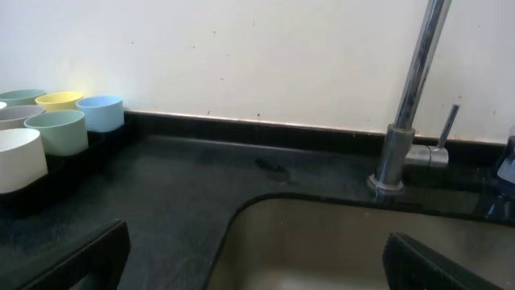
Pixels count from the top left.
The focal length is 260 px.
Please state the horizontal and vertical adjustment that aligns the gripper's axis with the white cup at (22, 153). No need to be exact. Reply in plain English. The gripper should go 30cm to the left and 8cm down.
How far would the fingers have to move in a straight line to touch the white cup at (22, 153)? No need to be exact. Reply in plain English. Around 37cm, I'd say.
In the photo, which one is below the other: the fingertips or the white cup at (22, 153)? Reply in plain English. In the photo, the fingertips are below the white cup at (22, 153).
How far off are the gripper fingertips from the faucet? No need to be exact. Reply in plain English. 35cm from the fingertips.
